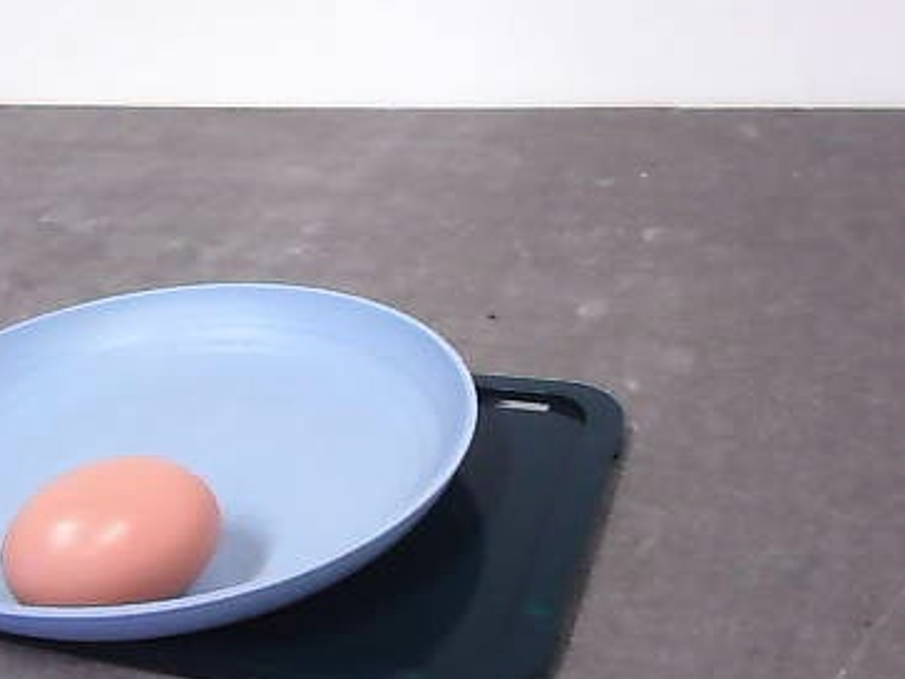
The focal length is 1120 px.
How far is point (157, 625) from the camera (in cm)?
28.0
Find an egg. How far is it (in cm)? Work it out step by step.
Location: (113, 531)
Edge pixels: (8, 531), (220, 531)
Apparent size = 220 − 8 = 212 px
True size ≈ 5.5 cm
Distance = focal length × true size / apparent size = 1120 × 5.5 / 212 = 29.1 cm
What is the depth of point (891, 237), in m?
0.501
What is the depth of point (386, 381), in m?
0.392
